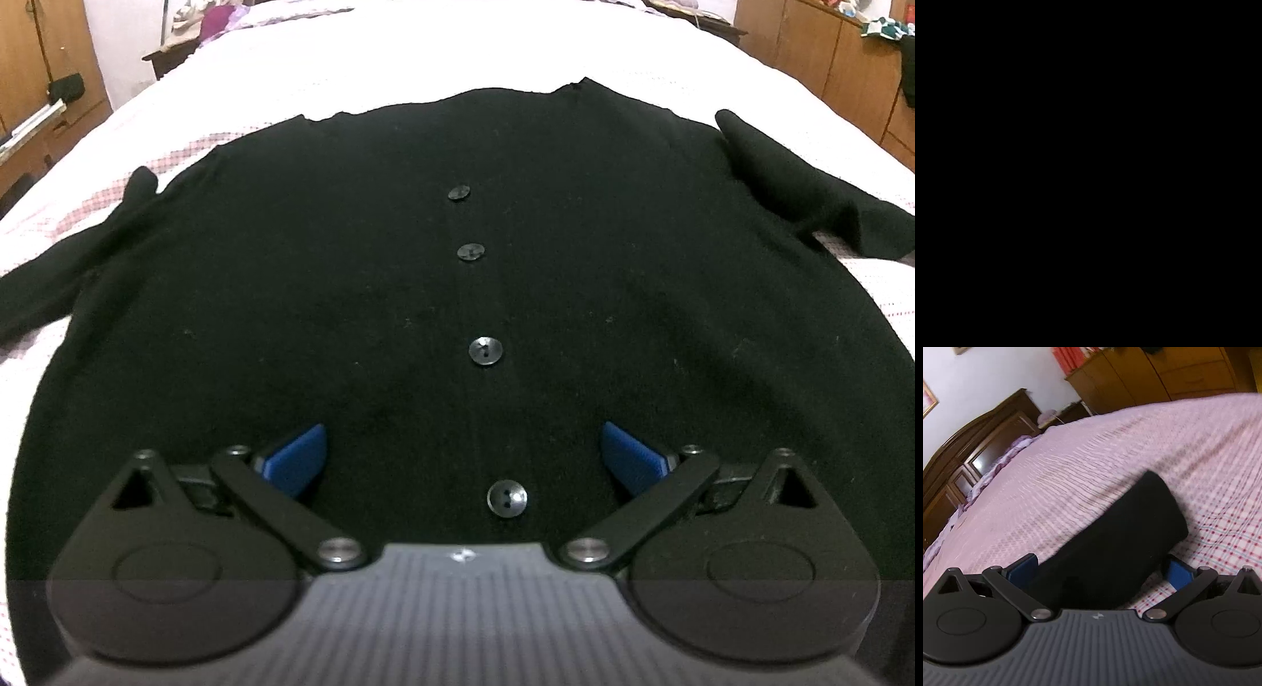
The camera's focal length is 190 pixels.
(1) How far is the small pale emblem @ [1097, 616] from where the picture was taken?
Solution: 5.7 centimetres
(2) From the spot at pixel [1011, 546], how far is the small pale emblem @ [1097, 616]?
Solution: 24.0 centimetres
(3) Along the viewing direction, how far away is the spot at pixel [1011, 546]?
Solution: 26.6 centimetres
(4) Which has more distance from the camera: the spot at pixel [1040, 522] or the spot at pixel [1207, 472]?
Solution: the spot at pixel [1040, 522]
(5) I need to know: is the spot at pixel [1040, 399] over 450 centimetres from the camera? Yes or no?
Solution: no
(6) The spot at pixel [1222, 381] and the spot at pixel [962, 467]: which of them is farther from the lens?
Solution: the spot at pixel [962, 467]
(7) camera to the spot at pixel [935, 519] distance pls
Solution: 153.5 centimetres
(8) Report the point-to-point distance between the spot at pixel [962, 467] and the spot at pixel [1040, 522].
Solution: 185.9 centimetres
